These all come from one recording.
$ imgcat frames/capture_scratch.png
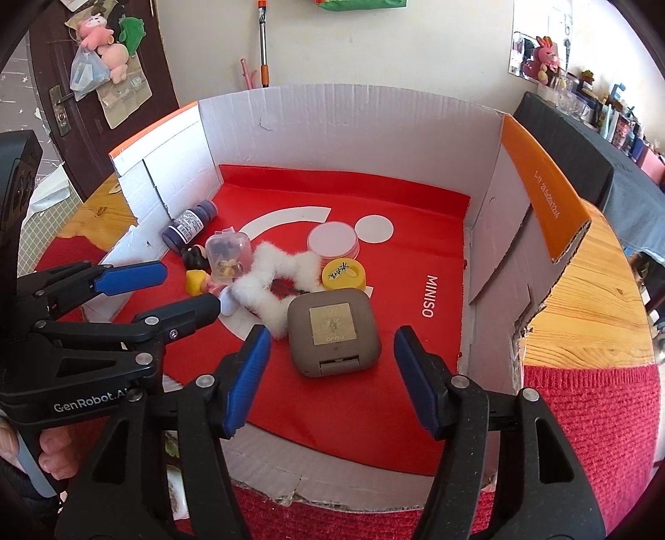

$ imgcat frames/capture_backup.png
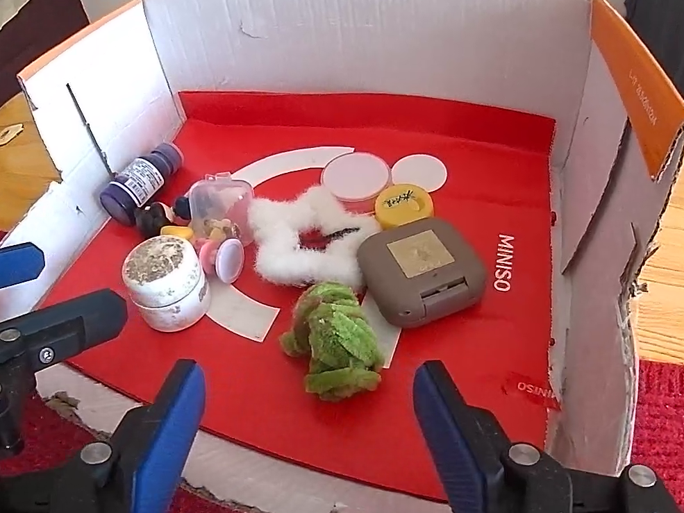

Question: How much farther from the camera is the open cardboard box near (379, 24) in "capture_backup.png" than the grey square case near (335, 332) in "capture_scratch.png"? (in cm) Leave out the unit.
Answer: 7.5

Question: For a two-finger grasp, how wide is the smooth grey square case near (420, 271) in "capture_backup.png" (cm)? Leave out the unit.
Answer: 4.9

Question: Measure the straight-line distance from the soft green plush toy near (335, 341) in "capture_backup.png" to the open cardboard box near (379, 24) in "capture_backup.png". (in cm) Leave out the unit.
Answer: 17.2

